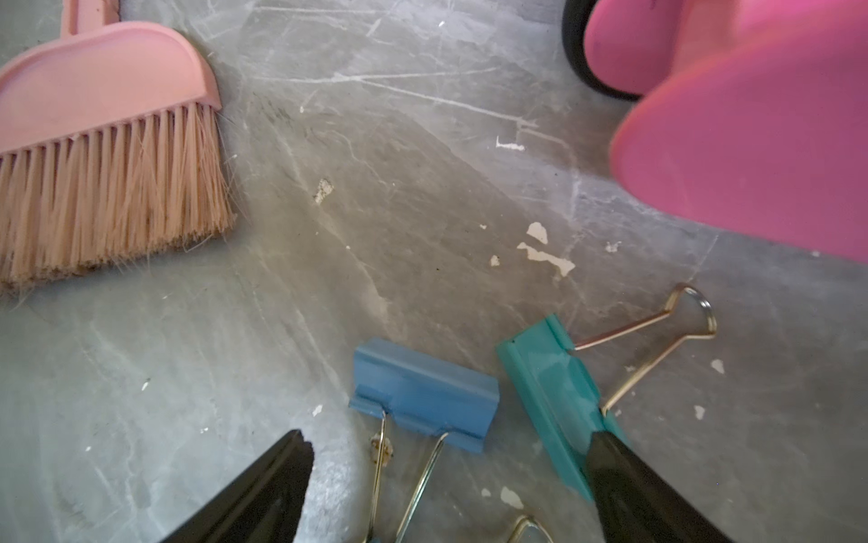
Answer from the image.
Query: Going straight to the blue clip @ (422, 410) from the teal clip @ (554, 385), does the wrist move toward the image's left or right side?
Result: left
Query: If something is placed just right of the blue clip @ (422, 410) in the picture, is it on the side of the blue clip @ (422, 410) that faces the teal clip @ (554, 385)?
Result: yes
